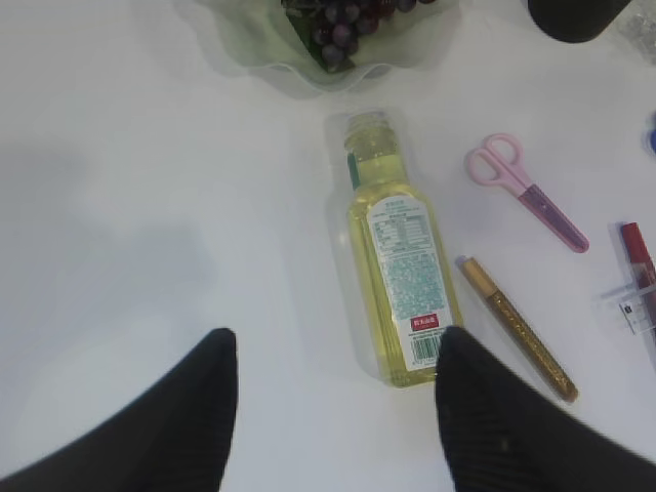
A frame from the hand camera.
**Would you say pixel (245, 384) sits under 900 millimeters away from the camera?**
yes

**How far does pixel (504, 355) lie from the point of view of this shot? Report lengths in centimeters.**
Roughly 39.5 centimeters from the viewpoint.

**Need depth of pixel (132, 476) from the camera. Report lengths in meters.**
Somewhere near 0.064 meters.

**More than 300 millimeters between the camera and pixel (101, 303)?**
yes

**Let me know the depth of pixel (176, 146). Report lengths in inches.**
16.4 inches from the camera.

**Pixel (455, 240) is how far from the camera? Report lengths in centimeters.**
Maybe 41.6 centimeters.

